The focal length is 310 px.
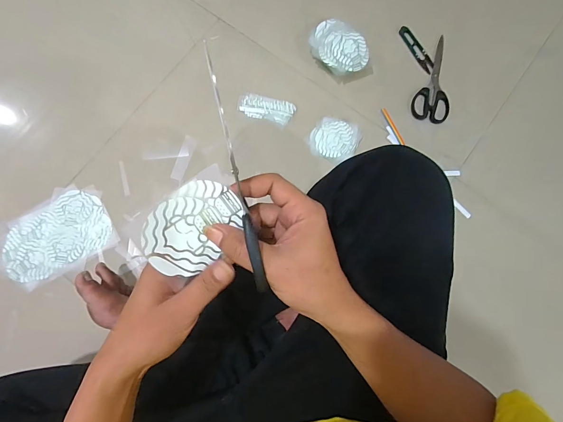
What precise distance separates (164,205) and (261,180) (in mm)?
84

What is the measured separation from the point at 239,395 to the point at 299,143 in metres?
0.44

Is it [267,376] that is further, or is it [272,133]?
[272,133]

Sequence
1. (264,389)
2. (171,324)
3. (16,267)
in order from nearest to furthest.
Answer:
(171,324) → (264,389) → (16,267)

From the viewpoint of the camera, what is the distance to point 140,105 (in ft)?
2.04

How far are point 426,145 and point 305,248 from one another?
1.566 ft

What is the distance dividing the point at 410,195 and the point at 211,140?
0.41m

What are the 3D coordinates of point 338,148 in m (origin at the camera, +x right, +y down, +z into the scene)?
(0.113, -0.125, 0.618)

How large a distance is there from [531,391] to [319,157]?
678 mm

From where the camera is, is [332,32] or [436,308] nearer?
[436,308]

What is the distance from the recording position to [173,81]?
0.63 meters

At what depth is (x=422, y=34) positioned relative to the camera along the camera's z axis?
66.6 cm

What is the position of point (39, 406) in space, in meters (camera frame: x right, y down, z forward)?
(-0.285, 0.230, 0.364)

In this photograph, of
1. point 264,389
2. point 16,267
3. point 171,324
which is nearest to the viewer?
point 171,324

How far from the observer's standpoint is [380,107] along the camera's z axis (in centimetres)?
64.6

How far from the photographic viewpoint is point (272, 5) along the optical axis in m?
0.70

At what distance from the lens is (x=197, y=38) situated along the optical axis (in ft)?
2.16

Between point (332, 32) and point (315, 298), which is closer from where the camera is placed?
point (315, 298)

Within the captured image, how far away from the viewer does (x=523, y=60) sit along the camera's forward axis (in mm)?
666

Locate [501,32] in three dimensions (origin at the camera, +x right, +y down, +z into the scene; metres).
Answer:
(0.494, -0.403, 0.698)

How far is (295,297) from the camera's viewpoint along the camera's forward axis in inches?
10.26

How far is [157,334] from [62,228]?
467mm

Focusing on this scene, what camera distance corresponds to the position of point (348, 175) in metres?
0.35
